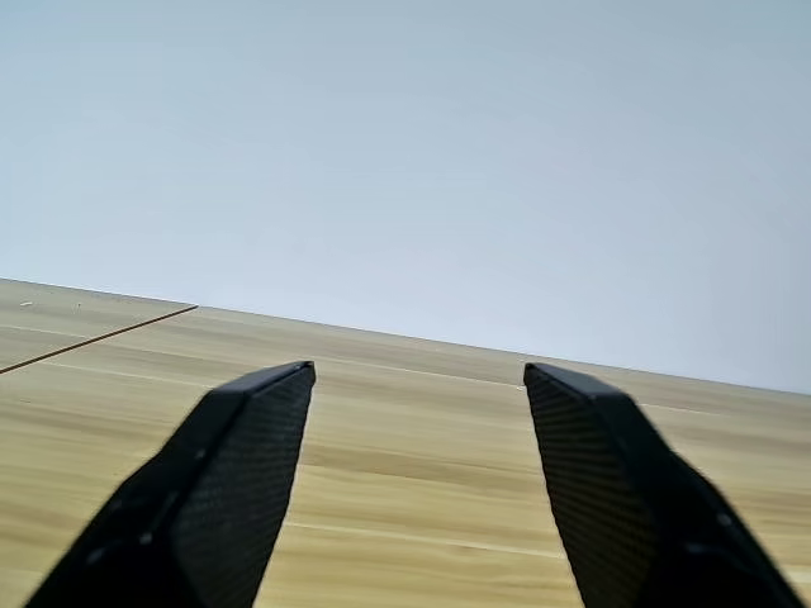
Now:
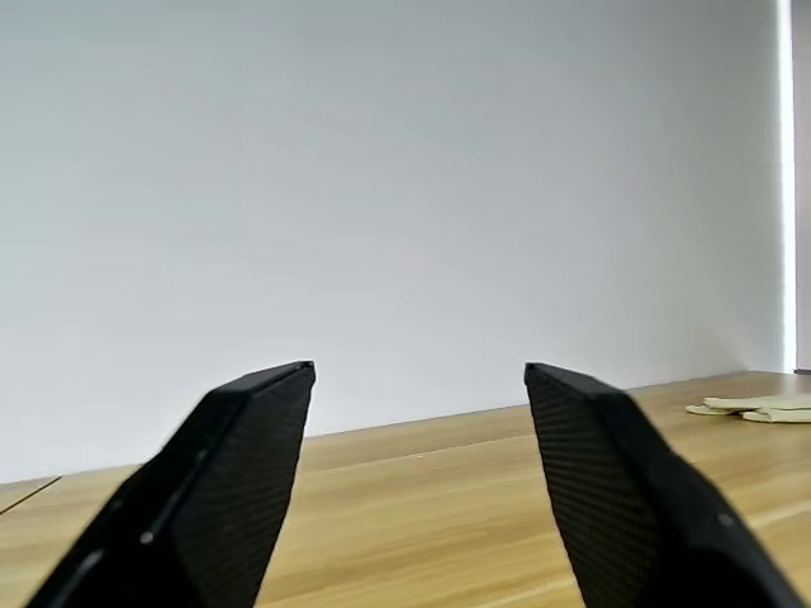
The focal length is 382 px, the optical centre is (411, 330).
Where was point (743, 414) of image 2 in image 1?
out of view
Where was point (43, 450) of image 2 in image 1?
[183, 271]
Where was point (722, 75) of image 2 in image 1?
out of view
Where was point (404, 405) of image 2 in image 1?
[511, 332]
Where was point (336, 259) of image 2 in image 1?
[493, 151]
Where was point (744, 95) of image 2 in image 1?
out of view
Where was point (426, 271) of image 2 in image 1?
[589, 192]
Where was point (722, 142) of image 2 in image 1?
out of view
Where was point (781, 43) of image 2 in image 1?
out of view
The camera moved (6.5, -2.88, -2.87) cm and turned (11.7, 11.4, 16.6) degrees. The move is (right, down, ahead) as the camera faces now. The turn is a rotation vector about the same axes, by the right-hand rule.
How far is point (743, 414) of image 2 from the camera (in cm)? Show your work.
Same point in image 1: out of view, so can't triangulate
Depth by eye ≈ 59.2 cm
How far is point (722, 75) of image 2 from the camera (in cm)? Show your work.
Same point in image 1: out of view, so can't triangulate
Depth by eye ≈ 77.9 cm
